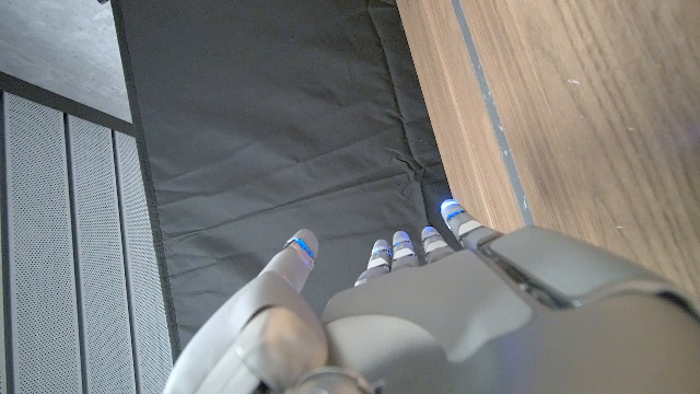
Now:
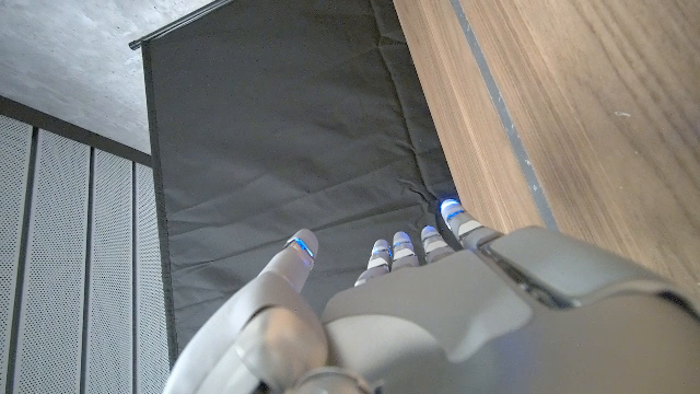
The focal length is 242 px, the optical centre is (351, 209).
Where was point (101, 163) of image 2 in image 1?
[77, 131]
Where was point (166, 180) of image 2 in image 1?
[151, 148]
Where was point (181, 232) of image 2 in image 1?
[170, 201]
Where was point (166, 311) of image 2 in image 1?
[161, 277]
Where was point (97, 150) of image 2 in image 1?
[71, 117]
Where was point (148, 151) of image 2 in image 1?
[127, 118]
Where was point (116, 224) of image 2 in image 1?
[100, 195]
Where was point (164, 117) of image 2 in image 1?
[143, 81]
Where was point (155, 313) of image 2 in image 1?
[148, 282]
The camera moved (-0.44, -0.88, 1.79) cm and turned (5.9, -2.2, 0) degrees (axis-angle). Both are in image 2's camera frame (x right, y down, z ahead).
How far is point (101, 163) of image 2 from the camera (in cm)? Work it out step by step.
Match in image 1: (77, 131)
Lens distortion: small
With the camera's turn undone = (77, 131) rotated by (-5.9, 2.2, 0) degrees = (104, 160)
Parallax in x = 104 - 101 = 3 px, too small to triangulate
Depth ≈ 125.3 cm
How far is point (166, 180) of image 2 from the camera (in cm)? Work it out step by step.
Match in image 1: (151, 148)
Lens distortion: small
With the camera's turn undone = (151, 148) rotated by (-5.9, 2.2, 0) degrees = (170, 175)
Parallax in y = 175 - 180 = -5 px, too small to triangulate
Depth ≈ 75.0 cm
